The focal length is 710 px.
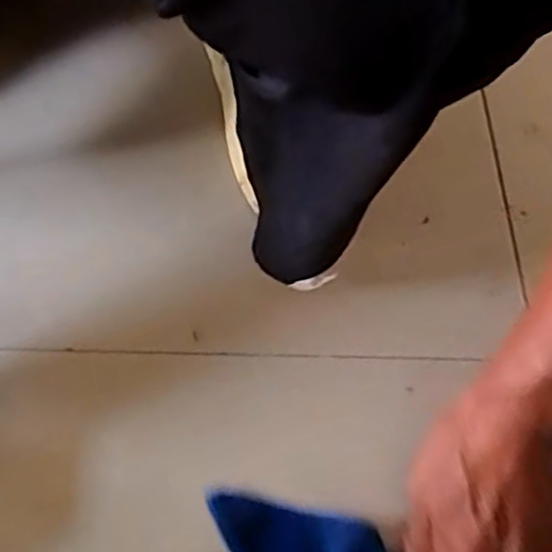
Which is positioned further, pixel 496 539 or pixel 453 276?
pixel 453 276

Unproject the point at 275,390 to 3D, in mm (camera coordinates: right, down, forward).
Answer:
(-2, 74, 470)

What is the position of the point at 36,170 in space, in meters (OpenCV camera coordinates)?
(-0.186, -0.082, 0.526)

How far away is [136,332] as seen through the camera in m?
0.480

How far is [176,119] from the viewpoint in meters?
0.546

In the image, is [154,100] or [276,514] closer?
[276,514]

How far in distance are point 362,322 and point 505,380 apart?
0.132 metres

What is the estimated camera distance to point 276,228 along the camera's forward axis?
43.5 cm

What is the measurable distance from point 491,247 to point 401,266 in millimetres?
66

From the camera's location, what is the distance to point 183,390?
0.467 meters

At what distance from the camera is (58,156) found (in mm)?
535

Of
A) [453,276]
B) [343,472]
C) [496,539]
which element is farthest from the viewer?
[453,276]

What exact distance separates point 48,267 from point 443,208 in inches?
11.53

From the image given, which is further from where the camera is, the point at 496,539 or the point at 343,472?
the point at 343,472

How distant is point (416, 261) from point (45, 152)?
0.958ft

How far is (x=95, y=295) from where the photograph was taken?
0.493 m

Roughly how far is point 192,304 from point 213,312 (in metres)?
0.016

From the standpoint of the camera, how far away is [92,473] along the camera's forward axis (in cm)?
43.9

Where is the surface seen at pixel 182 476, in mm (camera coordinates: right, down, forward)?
(-61, 127, 451)

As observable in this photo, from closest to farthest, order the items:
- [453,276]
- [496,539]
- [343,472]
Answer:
1. [496,539]
2. [343,472]
3. [453,276]

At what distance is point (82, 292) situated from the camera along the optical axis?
49.2cm

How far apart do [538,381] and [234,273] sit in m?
0.208

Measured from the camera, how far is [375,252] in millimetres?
527
